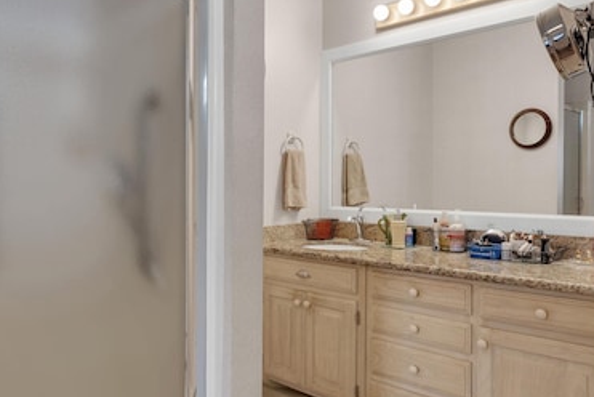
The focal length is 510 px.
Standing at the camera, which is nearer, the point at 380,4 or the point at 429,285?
the point at 429,285

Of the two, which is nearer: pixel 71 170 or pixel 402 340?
pixel 71 170

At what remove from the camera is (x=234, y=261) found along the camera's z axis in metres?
1.58

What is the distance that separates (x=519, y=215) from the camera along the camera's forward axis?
2.61 m

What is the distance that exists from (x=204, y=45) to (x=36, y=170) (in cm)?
63

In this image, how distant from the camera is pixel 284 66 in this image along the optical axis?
10.5 feet

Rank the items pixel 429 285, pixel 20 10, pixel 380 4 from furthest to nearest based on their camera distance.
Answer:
pixel 380 4, pixel 429 285, pixel 20 10

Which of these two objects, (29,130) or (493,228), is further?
(493,228)

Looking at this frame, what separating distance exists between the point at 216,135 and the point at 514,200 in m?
1.74

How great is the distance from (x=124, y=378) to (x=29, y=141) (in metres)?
0.71

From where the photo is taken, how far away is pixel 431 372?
2.23m

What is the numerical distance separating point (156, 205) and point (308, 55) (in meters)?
2.15

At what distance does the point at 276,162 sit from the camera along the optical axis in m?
3.18

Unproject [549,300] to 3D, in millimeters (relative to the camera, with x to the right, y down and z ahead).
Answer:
(906, 363, 1897)

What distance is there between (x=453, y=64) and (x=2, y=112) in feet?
7.73

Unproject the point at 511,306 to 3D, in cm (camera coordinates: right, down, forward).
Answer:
(81, 41, 199)

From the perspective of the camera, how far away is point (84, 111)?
4.40 ft

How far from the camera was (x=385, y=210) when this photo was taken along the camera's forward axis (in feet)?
10.4

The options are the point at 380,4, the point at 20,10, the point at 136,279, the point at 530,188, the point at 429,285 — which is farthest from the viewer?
the point at 380,4

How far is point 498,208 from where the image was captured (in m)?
2.71

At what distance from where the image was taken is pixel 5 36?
1.19m

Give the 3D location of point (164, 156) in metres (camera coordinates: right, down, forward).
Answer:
(-0.40, -0.13, 1.52)

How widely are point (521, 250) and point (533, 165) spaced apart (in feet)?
1.58
